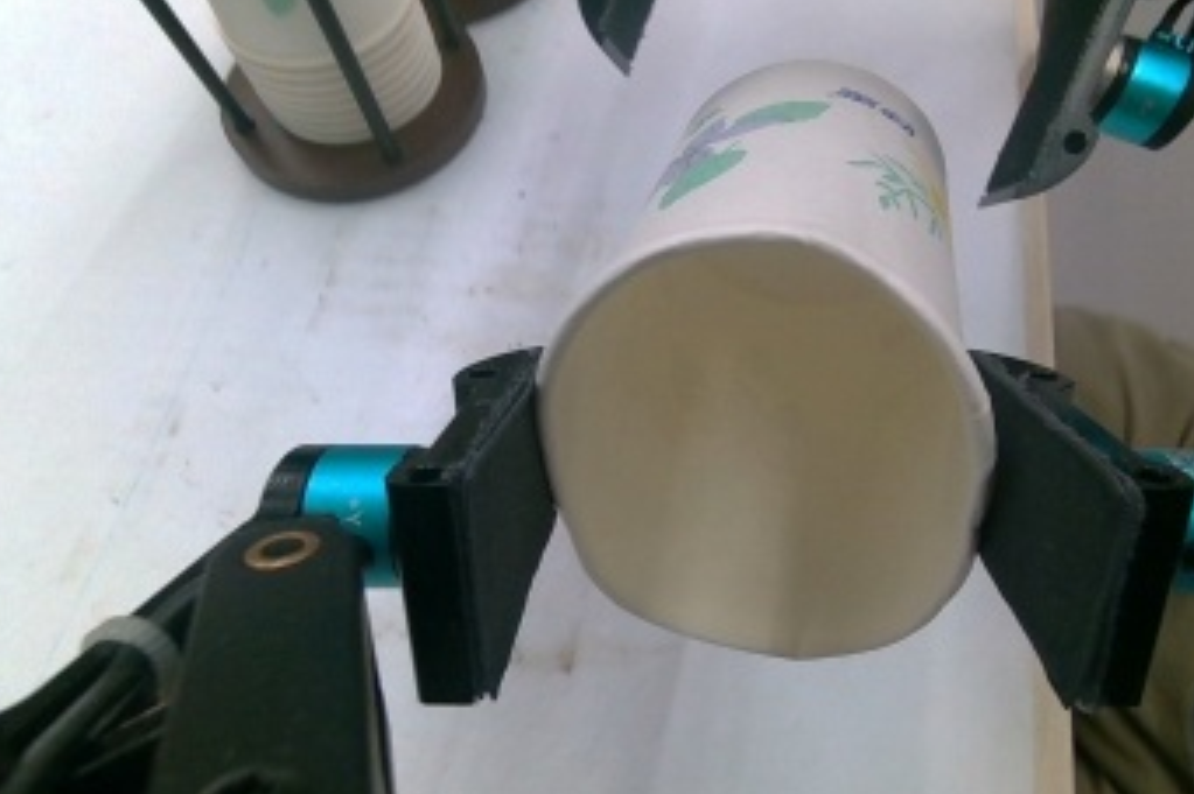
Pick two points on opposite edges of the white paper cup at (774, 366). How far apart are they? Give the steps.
Real size ≈ 4.9 cm
Edges: (541, 411), (957, 331)
Apparent size = √((957 − 541)² + (411 − 331)²) = 424 px
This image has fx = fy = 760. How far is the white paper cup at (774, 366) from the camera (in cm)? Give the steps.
Distance from the camera = focal length × real size / apparent size = 760 × 4.9 / 424 = 8.8 cm
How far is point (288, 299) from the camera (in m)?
0.286
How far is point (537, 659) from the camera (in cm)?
23.3
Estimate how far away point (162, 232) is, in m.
0.299
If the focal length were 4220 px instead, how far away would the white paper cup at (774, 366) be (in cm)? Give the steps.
Distance from the camera = focal length × real size / apparent size = 4220 × 4.9 / 424 = 48.8 cm
